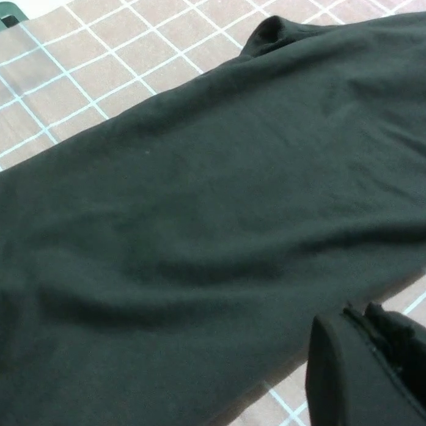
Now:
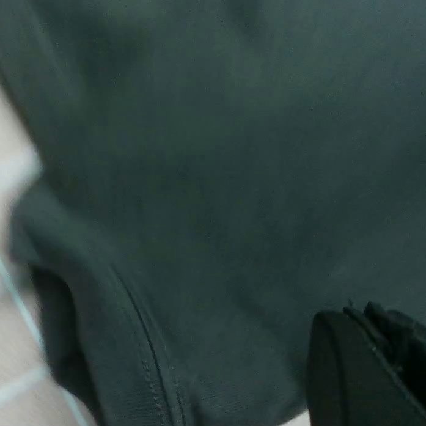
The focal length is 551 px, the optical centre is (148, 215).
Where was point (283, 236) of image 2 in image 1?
[180, 352]
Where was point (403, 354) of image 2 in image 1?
on the gripper
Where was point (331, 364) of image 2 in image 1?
on the gripper
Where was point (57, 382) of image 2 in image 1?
out of view
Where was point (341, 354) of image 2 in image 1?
on the gripper
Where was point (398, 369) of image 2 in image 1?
on the gripper
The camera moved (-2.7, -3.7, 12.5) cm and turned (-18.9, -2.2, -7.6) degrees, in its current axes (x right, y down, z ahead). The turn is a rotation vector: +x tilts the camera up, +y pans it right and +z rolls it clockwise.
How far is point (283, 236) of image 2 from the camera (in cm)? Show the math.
Match in image 1: (180, 352)
Lens distortion: small
With the camera's turn undone = (180, 352) rotated by (18.9, 2.2, 7.6) degrees = (194, 172)
Disparity in x = 194 - 283 = -89 px
Pixels from centre = 194 - 148 = 46 px
Depth = (focal length * move right - pixels from centre * move ahead) / disparity = (551 * (-2.7) - 46 * 12.5) / (-89) = (-1487.7 - 575) / (-89) = -2062.7 / (-89) = 23.2 cm
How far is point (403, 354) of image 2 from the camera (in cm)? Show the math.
Match in image 1: it moves with the camera, so can't triangulate
Depth by eye ~ 9.8 cm
